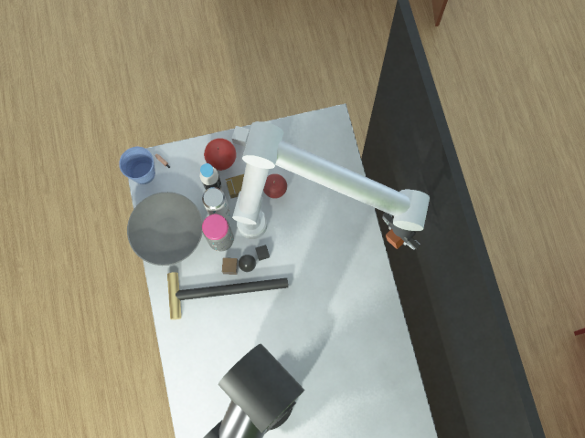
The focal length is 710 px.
What is the Euclidean distance between the block near x=240, y=136 and the ball near x=247, y=263? Report lengths in centimetres. Roughly is fine.
Answer: 33
Depth of the block near x=240, y=136 from the viewer? Report lengths in centimetres. Roughly is fine.
Answer: 179
Order the spot at pixel x=132, y=243 and the spot at pixel x=30, y=84 by distance to the camera: which is closest?
Answer: spot at pixel x=132, y=243
how far between the bottle near x=209, y=177 and the spot at pixel x=62, y=37
Report lengths in centimetres. Roughly is fine.
Answer: 137
